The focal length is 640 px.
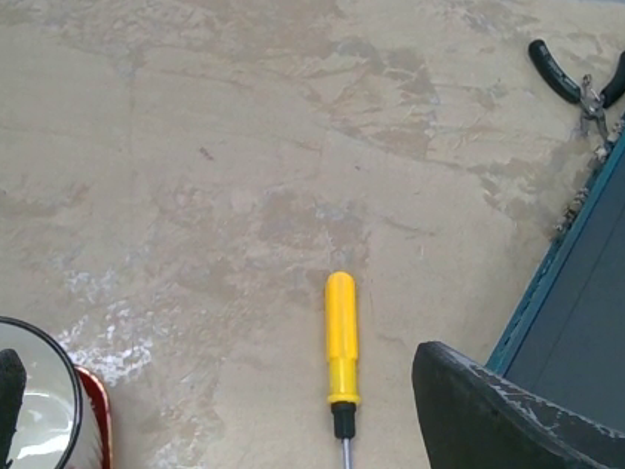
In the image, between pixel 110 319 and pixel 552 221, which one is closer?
pixel 110 319

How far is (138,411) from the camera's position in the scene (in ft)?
1.15

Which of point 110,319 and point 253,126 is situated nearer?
point 110,319

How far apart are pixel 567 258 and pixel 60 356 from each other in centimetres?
28.7

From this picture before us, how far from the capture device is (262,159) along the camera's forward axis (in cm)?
44.0

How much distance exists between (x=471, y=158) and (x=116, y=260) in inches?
10.07

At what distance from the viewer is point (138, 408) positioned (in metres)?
0.35

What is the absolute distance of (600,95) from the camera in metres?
0.50

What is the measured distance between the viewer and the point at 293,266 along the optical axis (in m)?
0.41

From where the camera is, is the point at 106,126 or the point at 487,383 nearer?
the point at 487,383

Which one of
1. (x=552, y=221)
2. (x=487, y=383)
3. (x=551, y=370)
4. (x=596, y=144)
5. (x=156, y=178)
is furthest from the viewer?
(x=596, y=144)

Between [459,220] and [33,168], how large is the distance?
0.29 m

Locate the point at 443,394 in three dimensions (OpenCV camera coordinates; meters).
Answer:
(0.025, 0.032, 0.128)

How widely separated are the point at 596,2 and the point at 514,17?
78mm

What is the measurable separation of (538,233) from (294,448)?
219 millimetres

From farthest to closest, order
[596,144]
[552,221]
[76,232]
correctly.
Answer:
[596,144] > [552,221] > [76,232]

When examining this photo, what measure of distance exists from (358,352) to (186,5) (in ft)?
0.99

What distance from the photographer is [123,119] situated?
1.447 feet

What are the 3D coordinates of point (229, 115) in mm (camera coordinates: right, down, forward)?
(-61, -85, 455)

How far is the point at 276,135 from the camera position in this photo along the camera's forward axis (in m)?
0.45

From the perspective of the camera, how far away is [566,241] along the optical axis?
1.294 feet

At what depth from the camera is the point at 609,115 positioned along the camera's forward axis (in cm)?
49.9

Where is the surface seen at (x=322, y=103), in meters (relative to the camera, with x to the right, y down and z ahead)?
(0.006, -0.095, 0.471)
